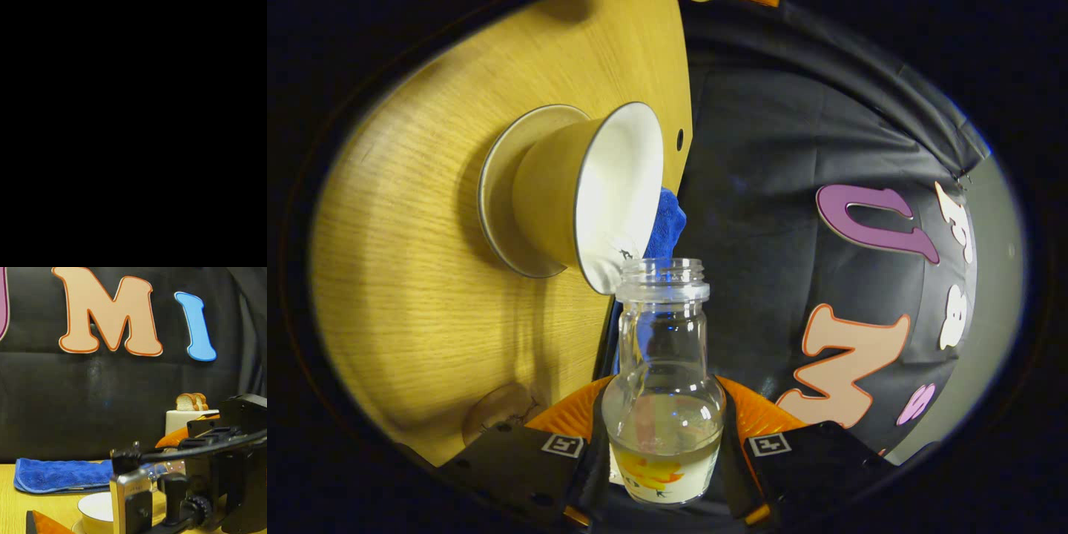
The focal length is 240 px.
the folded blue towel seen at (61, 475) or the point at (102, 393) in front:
The folded blue towel seen at (61, 475)
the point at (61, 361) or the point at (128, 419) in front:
The point at (61, 361)
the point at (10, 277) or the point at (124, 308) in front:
The point at (10, 277)
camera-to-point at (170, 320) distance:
76.7 centimeters
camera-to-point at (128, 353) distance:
67.9 centimeters
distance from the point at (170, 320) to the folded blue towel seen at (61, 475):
64.6 centimeters
